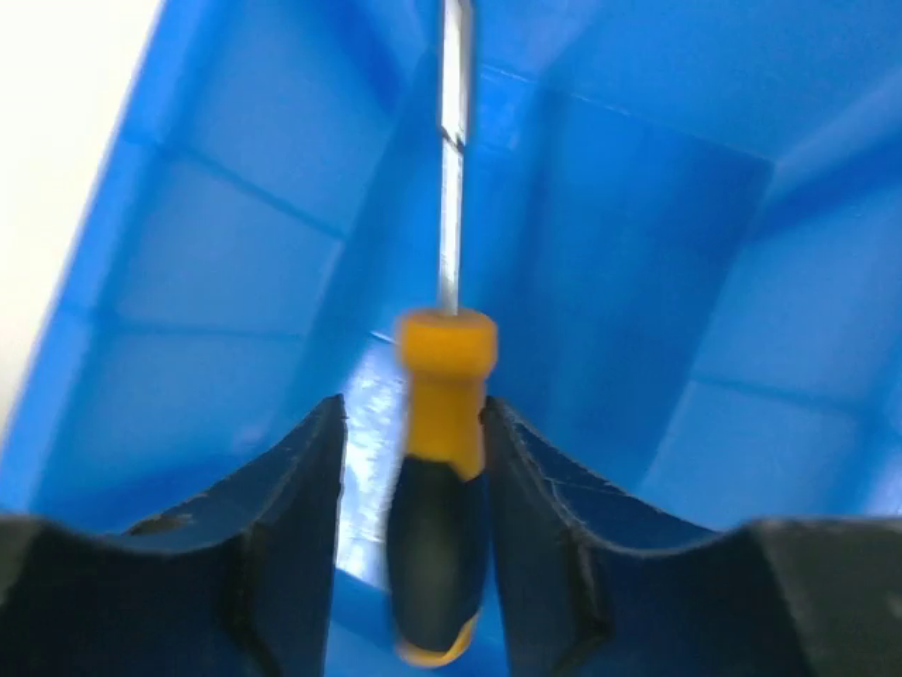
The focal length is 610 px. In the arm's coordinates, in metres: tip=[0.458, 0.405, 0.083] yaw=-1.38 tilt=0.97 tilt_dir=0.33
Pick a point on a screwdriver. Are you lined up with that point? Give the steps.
Screwdriver: at (443, 381)
Where the gripper would land if it went straight down: (414, 409)
Offset right in the image ≈ 0.008 m
Offset up in the image ≈ 0.008 m
Image right, in the arm's axes = (cos(yaw), sin(yaw)) = (cos(-1.38), sin(-1.38)) = (0.190, -0.982)
Image up, in the arm's axes = (-sin(yaw), cos(yaw)) = (0.982, 0.190)
Move = offset right × image right + offset up × image up = 0.008 × (0.190, -0.982) + 0.008 × (0.982, 0.190) = (0.009, -0.006) m
New position = tip + move = (0.458, 0.405) + (0.009, -0.006) = (0.467, 0.399) m
Distance to move = √(0.009² + (-0.006)²) = 0.011 m
Lined up (within 0.02 m)? 0.011 < 0.02, so yes
